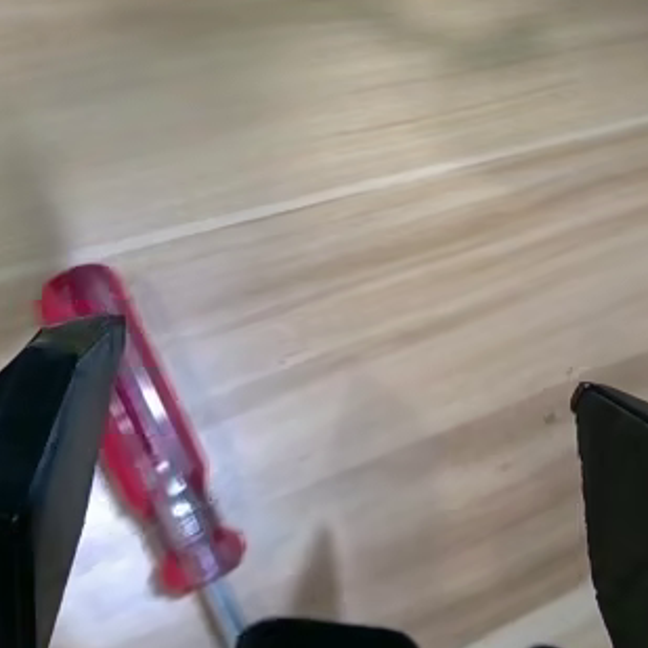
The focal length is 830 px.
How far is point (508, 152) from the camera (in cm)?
27.3
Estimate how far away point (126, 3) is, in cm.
25.6
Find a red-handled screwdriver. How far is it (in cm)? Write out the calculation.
Pixel: (149, 447)
Opposite edges: (112, 479), (195, 439)
Span in the image = sqrt((195 - 112)**2 + (479 - 439)**2) = 92 px
Real span ~ 2.2 cm
Depth = focal length * real span / span in the image = 830 * 2.2 / 92 = 19.8 cm
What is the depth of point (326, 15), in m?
0.273
